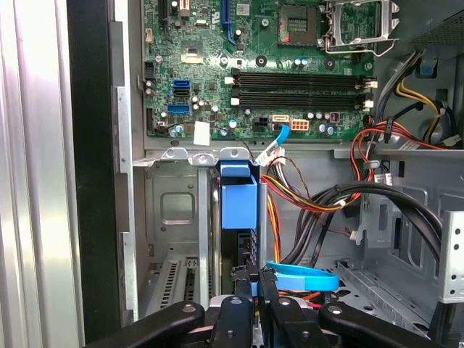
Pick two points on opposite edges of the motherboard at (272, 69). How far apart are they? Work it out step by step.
True size ~ 25.1 cm
Opposite edges: (144, 69), (373, 69)
Apparent size = 373 - 144 = 229 px
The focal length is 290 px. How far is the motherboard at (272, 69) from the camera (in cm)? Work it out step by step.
Distance = focal length * true size / apparent size = 290 * 25.1 / 229 = 31.8 cm
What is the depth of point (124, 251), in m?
0.160
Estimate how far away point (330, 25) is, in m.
0.307
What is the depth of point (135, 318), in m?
0.163
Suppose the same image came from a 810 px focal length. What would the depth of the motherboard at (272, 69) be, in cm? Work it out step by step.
Distance = focal length * true size / apparent size = 810 * 25.1 / 229 = 88.8 cm
